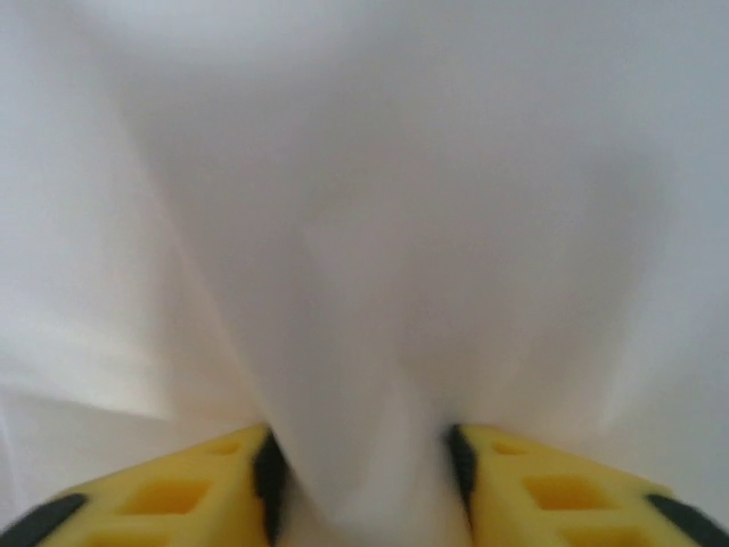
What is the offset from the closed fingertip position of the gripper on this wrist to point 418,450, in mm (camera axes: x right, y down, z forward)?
(11, 1, 0)

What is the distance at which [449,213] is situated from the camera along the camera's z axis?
10.3 centimetres

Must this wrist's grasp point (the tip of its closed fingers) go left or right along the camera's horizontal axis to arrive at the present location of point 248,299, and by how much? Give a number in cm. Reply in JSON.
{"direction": "left", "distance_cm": 2.6}

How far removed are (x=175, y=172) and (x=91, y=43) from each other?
0.032m

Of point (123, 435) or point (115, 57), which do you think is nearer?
point (115, 57)

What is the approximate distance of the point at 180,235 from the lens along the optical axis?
0.105m

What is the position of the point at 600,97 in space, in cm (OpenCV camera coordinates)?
(5.2, -4.0, 9.7)

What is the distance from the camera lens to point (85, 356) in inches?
4.48

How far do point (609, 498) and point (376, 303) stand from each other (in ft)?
0.183

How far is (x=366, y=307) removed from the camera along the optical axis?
0.324 ft

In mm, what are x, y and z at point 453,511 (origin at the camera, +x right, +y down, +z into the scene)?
(18, 47, 89)

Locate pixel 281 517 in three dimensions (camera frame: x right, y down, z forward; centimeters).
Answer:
(-1.7, 5.0, 9.2)

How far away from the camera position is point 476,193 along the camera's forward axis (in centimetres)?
10.2

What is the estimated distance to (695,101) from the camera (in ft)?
0.318

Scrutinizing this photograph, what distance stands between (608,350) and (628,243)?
0.027m

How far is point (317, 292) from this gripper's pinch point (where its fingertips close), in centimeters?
3.4

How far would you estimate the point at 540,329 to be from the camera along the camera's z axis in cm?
10.9

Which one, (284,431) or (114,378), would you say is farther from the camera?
(114,378)

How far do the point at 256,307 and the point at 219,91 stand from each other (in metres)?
0.048

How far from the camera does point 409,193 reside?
4.04 inches

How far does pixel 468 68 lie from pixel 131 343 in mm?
104

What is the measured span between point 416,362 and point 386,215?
0.112 ft

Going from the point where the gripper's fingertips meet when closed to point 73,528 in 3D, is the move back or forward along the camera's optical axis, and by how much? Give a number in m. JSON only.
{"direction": "back", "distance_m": 0.037}

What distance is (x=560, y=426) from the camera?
0.114 m
